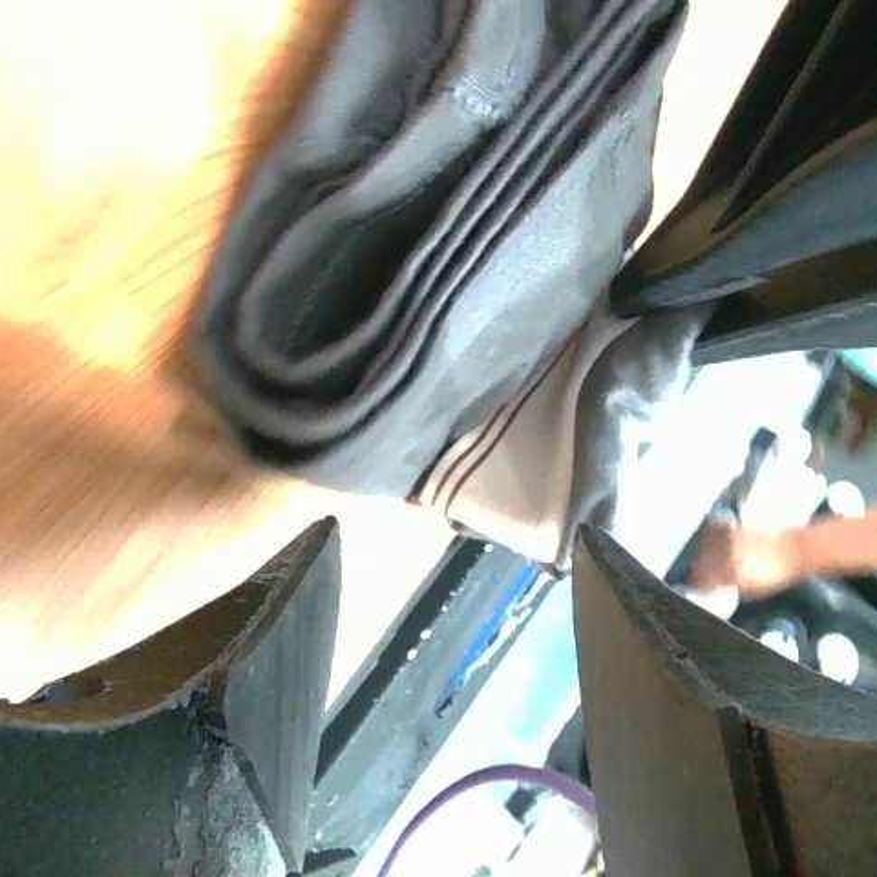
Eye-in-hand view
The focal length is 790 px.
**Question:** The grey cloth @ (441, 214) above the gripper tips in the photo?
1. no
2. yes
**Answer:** 2

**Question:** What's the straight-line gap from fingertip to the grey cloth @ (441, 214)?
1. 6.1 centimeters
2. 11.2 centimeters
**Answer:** 1

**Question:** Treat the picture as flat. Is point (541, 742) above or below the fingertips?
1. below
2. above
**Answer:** 1

